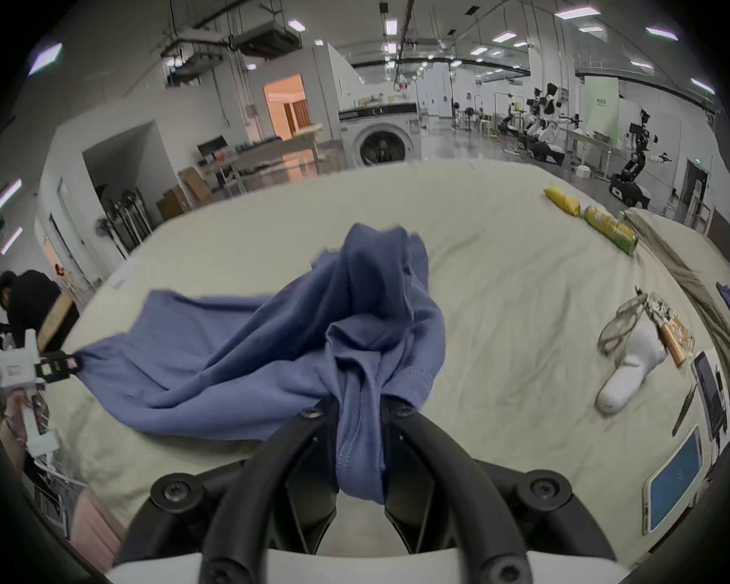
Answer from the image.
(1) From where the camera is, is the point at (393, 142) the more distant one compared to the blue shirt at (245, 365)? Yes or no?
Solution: Yes
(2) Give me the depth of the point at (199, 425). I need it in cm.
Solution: 11.3 cm
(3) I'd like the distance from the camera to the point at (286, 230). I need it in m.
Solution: 0.506 m
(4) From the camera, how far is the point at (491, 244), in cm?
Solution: 35.0 cm
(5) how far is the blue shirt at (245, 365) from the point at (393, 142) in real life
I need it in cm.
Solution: 186.1 cm
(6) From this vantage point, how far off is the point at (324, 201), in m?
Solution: 0.604 m
